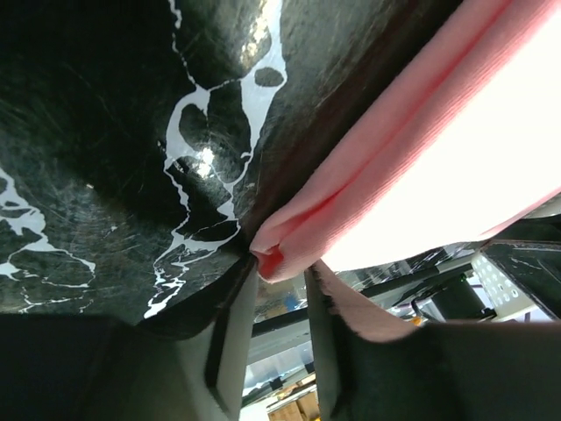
> Which is nearer to us in this shot, the spot at <320, 196> or the spot at <322, 300>?
The spot at <322, 300>.
> Find the real distance, not the image one, between the spot at <269, 82> and the spot at <322, 300>. Round it.
Roughly 6 cm.
> What's the depth to the spot at <269, 82>? Round it.
Roughly 7 cm.
